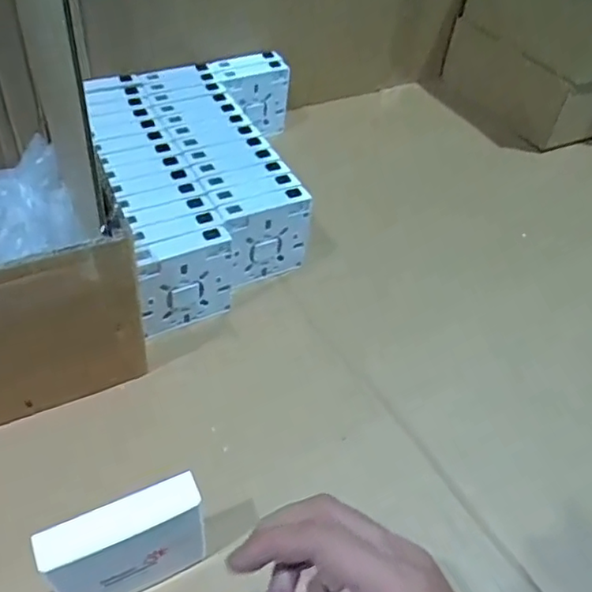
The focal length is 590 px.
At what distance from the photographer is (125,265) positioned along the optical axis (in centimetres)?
39.1

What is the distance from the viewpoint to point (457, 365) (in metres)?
0.486

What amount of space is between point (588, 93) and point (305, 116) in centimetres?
35.6

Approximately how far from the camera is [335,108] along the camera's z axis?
0.805 meters

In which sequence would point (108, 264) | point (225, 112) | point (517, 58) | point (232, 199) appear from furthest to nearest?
point (517, 58) → point (225, 112) → point (232, 199) → point (108, 264)

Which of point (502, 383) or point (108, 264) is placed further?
point (502, 383)

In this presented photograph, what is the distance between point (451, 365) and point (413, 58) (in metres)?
0.518

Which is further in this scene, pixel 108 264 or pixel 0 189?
pixel 0 189

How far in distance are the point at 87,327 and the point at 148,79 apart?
12.91 inches

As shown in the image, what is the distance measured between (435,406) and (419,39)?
0.547 m

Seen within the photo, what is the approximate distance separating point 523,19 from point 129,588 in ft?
2.454

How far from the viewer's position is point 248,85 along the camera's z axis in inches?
26.53

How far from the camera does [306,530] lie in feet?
0.891

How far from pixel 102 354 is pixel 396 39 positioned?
58.3cm

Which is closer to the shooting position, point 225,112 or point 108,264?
point 108,264

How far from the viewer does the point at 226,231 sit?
1.634 feet

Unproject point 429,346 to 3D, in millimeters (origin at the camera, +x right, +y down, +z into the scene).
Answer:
(112, 43, 497)

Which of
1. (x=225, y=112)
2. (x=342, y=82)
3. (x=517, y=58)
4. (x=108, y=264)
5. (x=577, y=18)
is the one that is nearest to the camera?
(x=108, y=264)

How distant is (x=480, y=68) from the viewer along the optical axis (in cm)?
82.0

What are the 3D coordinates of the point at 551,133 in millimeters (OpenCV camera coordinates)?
(325, -207, 755)

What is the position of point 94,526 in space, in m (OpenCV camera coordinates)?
(-0.107, 0.123, 0.315)

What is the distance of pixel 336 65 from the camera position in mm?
842

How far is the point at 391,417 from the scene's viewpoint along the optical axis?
18.93 inches
